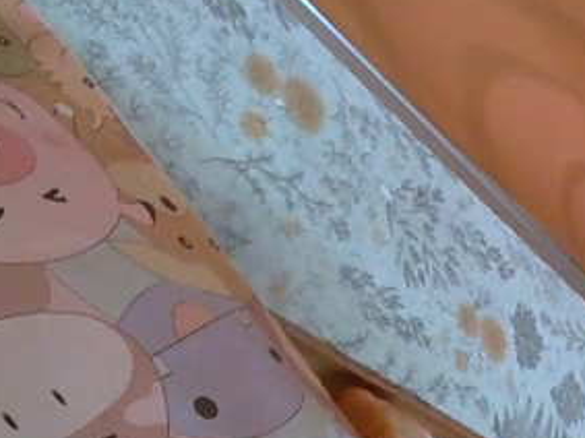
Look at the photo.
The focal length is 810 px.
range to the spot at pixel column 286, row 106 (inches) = 21.4
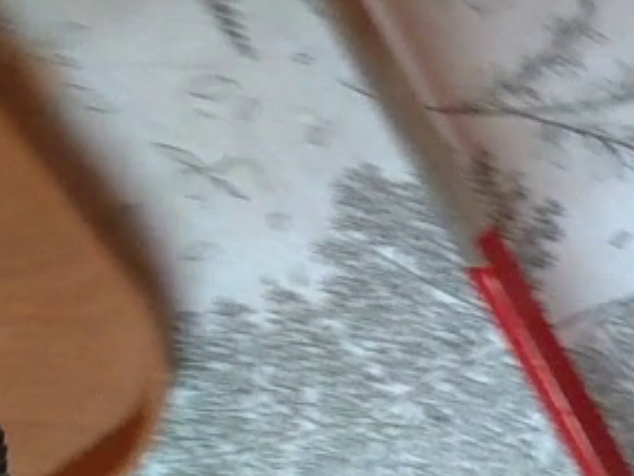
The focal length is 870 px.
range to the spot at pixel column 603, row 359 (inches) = 6.9
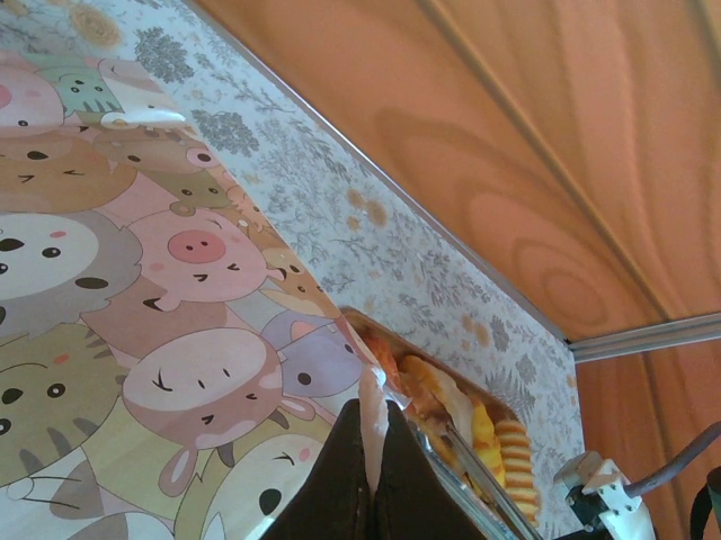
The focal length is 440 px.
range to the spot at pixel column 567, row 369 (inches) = 34.7
